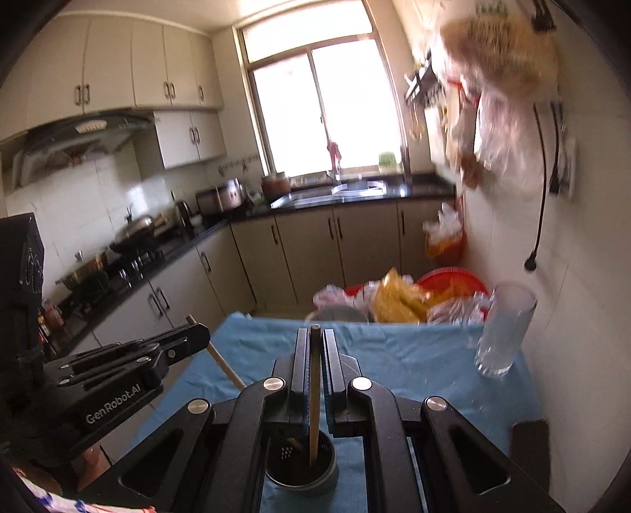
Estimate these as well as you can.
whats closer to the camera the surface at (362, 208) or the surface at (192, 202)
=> the surface at (362, 208)
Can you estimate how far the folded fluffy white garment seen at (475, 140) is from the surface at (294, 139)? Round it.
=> folded fluffy white garment not visible
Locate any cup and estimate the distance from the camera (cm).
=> (301, 469), 21 centimeters
